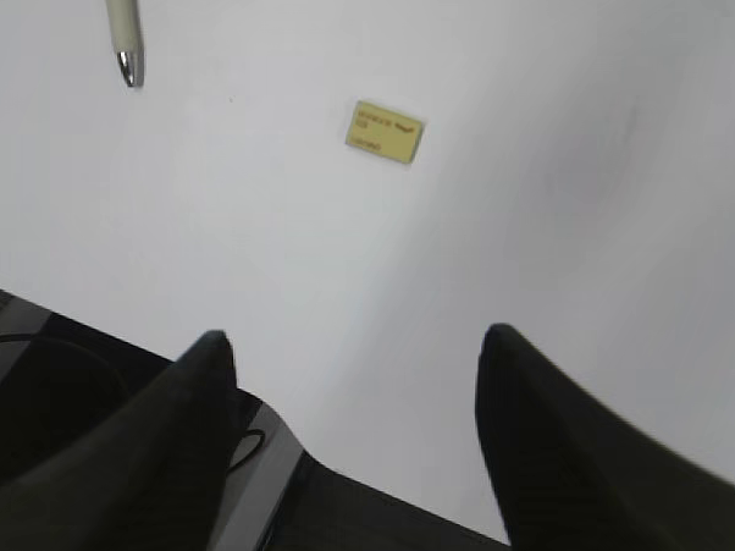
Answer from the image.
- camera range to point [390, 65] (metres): 0.275
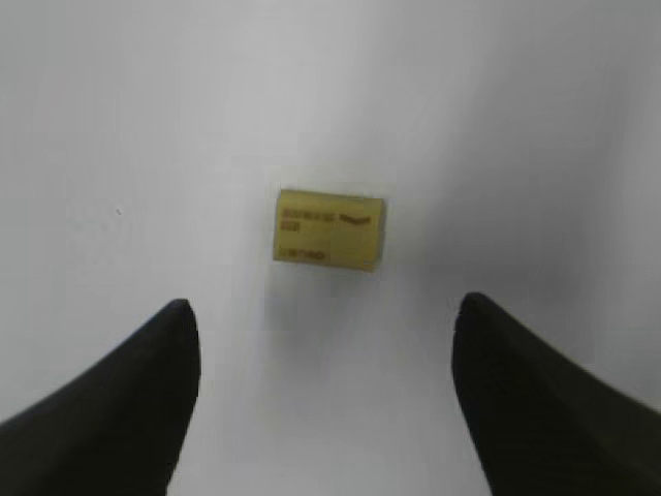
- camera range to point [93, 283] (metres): 0.170
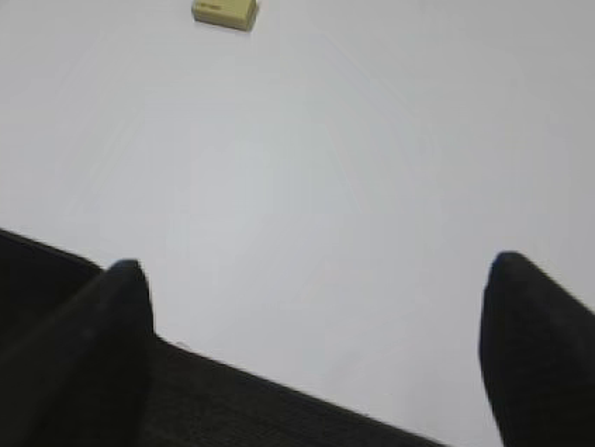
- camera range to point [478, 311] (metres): 0.319
